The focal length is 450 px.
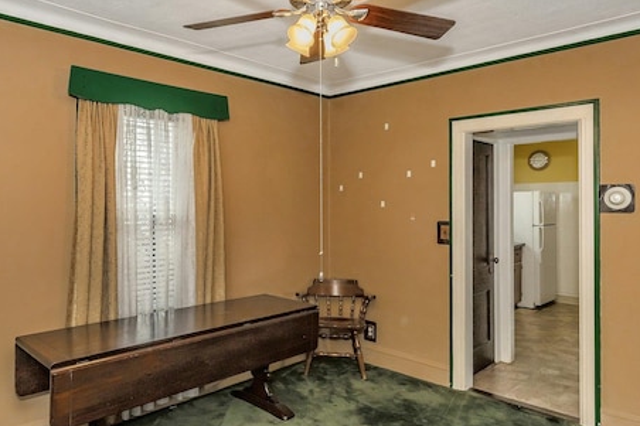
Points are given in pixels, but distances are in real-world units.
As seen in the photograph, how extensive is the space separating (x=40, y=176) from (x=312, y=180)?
228 centimetres

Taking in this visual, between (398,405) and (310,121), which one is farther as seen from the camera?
(310,121)

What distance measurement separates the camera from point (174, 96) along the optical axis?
299 centimetres

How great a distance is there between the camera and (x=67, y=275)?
99.6 inches

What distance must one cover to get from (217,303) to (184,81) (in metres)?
1.60

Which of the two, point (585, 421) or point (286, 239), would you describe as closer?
point (585, 421)

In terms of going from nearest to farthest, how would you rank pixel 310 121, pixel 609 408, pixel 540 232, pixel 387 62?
1. pixel 609 408
2. pixel 387 62
3. pixel 310 121
4. pixel 540 232

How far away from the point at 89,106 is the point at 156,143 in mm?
466

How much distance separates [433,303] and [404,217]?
2.36 ft

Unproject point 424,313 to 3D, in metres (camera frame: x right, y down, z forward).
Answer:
(0.82, 0.80, 3.73)

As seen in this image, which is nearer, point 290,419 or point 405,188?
point 290,419

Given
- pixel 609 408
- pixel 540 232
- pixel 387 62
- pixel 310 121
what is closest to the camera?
pixel 609 408

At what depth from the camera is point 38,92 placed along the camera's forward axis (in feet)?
7.85

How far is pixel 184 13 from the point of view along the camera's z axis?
8.07ft

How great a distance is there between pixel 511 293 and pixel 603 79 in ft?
6.75

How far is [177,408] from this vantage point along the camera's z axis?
302cm

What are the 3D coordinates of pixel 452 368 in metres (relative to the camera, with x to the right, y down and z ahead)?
(0.99, 1.18, 3.58)

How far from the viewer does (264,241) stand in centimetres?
370

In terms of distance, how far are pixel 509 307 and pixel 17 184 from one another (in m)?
3.98

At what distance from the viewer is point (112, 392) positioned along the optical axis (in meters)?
2.10

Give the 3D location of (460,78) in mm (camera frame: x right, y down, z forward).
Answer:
(1051, -1018, 3485)

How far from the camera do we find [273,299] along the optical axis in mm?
3438

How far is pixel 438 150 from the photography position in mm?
3619
